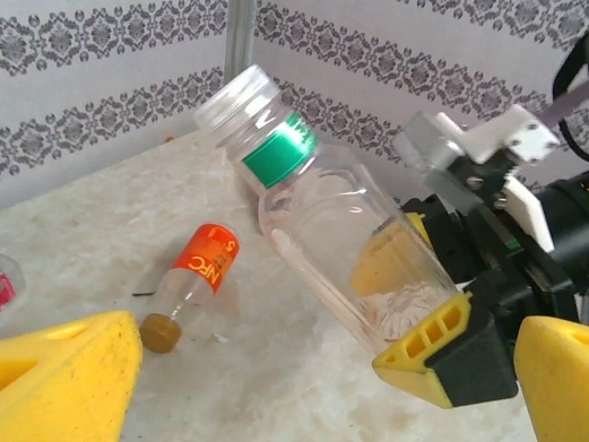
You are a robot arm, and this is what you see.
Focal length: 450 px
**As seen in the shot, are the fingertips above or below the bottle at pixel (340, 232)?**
below

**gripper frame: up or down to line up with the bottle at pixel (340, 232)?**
down

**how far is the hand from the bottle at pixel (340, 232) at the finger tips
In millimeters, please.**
around 121mm

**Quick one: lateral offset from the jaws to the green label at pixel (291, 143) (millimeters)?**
17mm to the left

